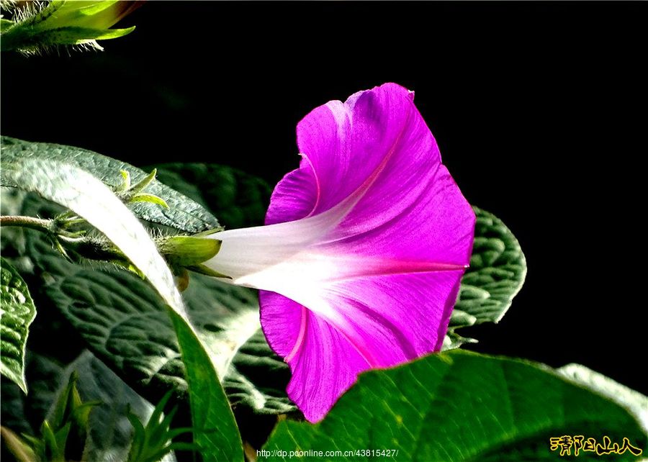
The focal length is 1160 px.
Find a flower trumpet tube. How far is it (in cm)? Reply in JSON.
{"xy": [355, 247], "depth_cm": 20.4}
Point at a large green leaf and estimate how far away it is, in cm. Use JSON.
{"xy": [154, 340], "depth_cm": 21.9}
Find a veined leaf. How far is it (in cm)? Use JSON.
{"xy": [488, 277], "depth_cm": 25.0}
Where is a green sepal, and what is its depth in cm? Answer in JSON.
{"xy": [188, 250], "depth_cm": 19.2}
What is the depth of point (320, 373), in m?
0.198
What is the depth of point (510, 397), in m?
0.138
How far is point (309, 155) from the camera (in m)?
0.200
